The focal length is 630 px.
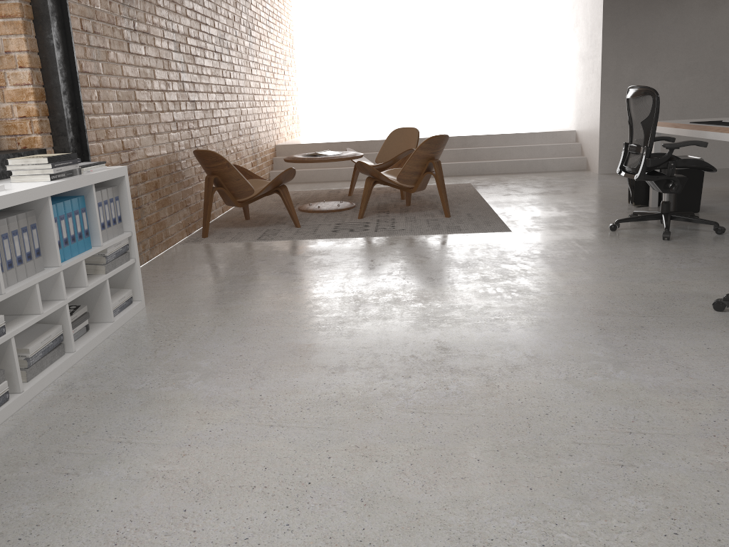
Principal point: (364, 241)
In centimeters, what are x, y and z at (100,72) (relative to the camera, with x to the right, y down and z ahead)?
(-168, -107, 401)

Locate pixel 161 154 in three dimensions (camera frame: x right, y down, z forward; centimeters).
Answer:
(-160, -69, 497)

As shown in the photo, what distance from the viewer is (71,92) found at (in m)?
3.54

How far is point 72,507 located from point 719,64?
28.0 feet

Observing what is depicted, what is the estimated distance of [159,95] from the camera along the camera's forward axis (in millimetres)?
4973

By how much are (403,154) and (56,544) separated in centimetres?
563

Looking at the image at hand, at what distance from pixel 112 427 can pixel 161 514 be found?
1.97 feet

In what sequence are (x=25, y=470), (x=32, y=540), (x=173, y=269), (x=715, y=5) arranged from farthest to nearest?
(x=715, y=5)
(x=173, y=269)
(x=25, y=470)
(x=32, y=540)

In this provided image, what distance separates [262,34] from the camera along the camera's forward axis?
8877 mm

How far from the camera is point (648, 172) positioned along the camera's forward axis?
15.6ft

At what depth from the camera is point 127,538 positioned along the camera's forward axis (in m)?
1.63

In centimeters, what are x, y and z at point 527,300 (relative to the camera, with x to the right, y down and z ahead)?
(86, 31, 333)

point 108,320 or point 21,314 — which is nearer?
point 21,314

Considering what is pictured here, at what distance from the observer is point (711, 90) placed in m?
7.92

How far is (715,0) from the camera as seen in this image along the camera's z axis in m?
7.69

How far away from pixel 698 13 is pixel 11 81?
7677 millimetres

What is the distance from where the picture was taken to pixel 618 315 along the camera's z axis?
3.04 meters

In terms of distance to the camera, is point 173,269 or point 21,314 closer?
point 21,314

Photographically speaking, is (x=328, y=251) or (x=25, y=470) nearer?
(x=25, y=470)

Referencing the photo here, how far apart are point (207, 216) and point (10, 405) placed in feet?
10.4

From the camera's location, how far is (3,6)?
10.4ft

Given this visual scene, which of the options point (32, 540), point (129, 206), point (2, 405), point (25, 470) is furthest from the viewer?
point (129, 206)

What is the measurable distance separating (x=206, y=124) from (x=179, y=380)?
403 centimetres
